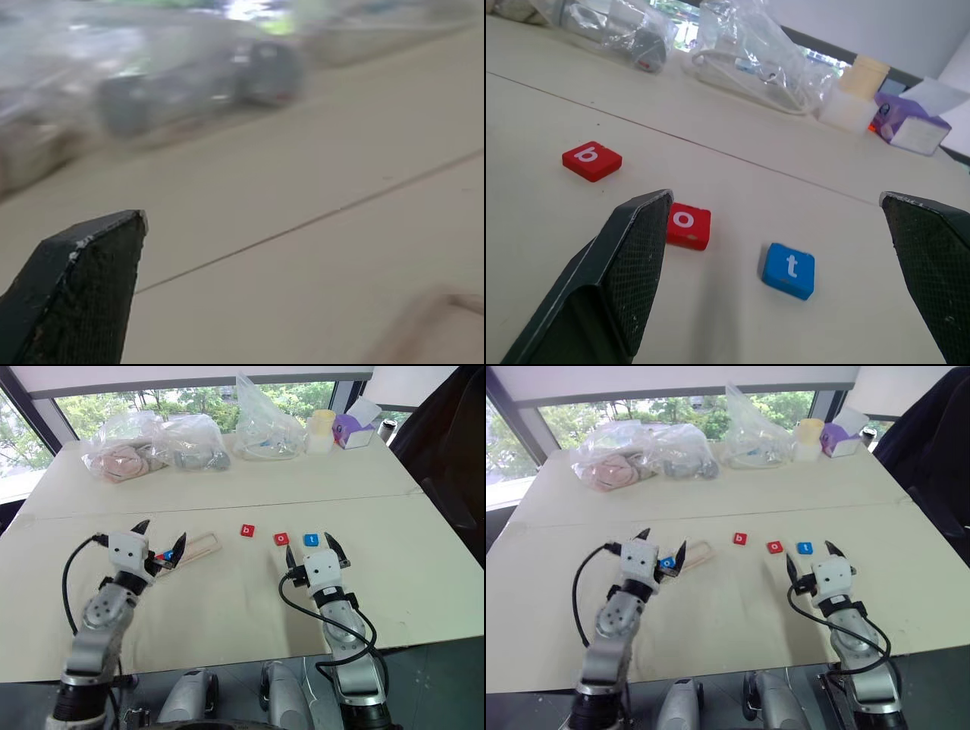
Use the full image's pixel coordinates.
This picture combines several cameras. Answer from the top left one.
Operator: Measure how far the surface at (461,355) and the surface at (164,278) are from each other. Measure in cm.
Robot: 13.4 cm.
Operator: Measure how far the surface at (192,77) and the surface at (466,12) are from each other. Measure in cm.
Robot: 24.9 cm.
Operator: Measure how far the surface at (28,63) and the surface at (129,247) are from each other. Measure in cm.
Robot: 30.6 cm.
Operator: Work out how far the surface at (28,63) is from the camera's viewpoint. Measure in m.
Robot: 0.359 m.
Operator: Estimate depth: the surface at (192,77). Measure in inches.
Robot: 14.1 in.
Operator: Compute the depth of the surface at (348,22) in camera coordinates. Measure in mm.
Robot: 409 mm.
